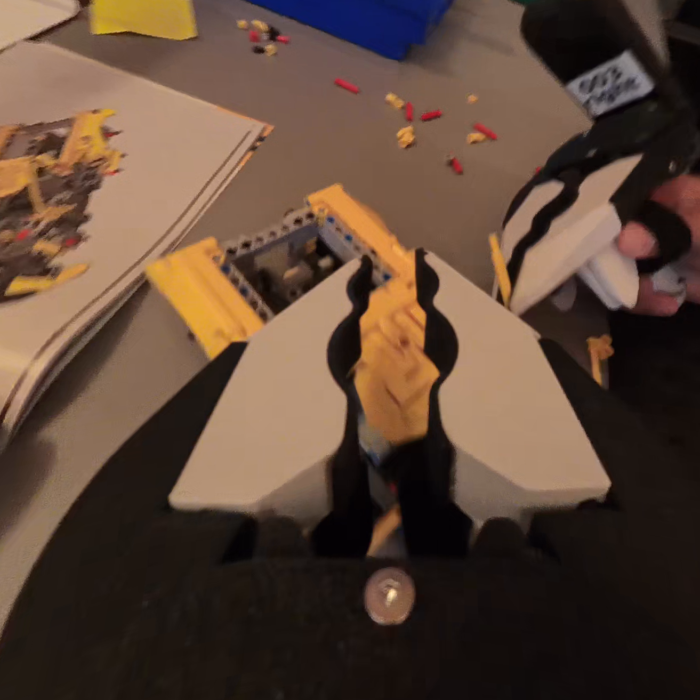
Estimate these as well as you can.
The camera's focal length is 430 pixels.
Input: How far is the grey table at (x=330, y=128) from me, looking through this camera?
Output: 34.1 cm.
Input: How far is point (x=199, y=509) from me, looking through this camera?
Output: 6.9 cm.
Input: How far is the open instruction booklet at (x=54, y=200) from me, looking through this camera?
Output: 26.8 cm.
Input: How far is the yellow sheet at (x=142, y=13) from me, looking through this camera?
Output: 37.4 cm.
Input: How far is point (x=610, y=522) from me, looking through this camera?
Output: 6.1 cm.
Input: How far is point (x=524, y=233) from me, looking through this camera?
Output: 20.1 cm.
